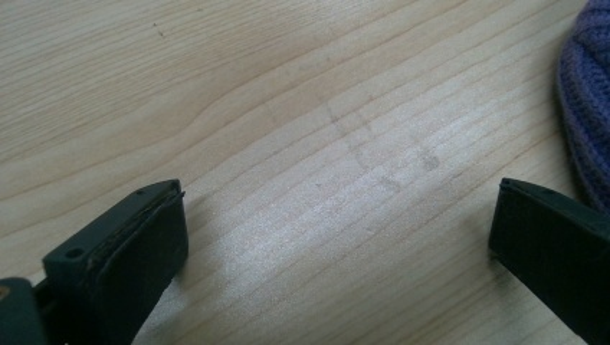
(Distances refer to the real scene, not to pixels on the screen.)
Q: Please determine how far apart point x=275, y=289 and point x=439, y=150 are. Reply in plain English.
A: About 0.072 metres, straight-line.
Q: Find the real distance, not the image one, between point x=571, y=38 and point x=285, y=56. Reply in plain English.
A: 0.108 metres or so.
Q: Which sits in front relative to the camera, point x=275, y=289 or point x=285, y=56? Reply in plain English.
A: Point x=275, y=289.
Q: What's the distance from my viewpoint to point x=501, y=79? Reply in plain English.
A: It's 0.117 metres away.
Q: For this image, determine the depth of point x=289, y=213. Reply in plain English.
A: The depth is 0.101 metres.
